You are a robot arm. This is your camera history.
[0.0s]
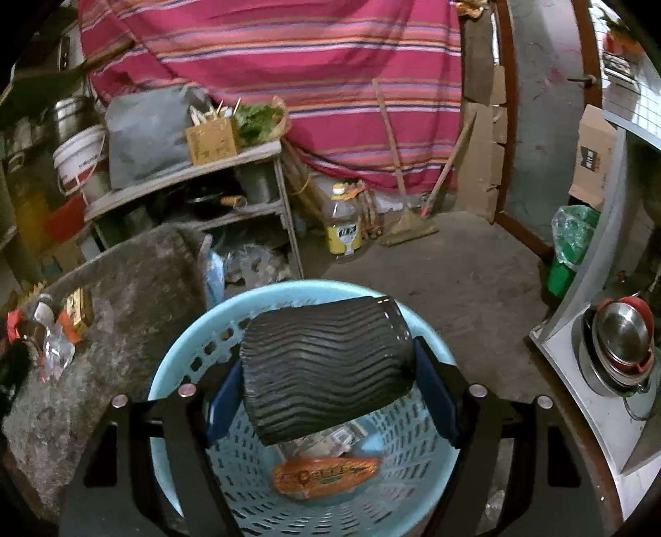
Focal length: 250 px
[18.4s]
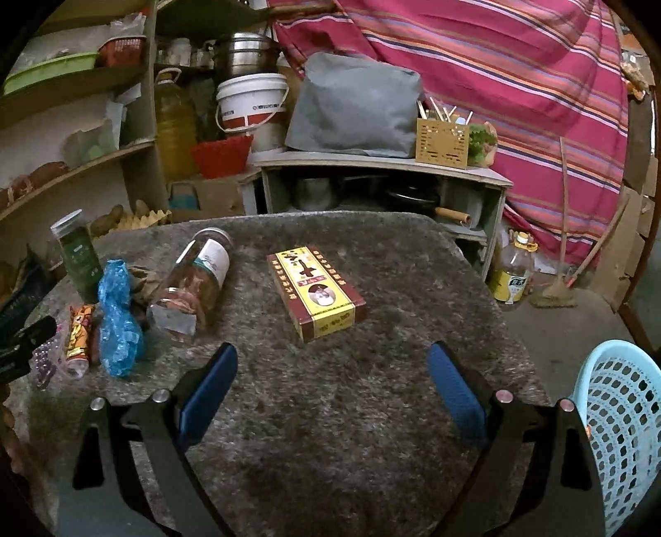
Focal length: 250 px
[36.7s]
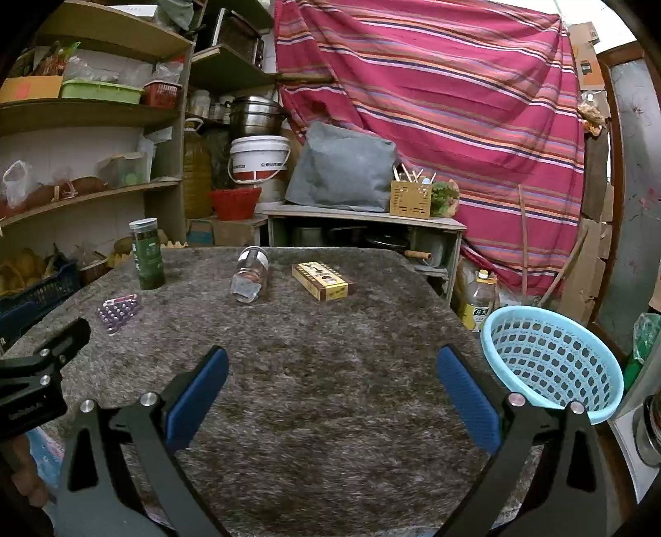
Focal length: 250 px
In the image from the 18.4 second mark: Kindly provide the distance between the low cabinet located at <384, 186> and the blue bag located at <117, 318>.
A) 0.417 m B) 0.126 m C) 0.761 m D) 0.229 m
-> C
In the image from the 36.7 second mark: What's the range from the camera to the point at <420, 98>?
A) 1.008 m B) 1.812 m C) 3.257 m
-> A
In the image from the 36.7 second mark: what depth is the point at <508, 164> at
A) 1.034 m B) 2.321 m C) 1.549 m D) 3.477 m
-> A
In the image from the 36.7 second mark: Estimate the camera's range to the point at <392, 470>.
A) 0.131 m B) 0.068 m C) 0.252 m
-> A
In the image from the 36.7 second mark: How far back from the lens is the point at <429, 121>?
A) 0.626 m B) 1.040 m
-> B
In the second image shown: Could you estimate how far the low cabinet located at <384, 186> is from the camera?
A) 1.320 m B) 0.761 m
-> B
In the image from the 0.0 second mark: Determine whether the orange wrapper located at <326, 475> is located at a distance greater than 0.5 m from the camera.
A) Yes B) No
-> B
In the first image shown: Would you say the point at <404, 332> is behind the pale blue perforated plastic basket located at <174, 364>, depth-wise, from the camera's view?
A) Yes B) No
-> B
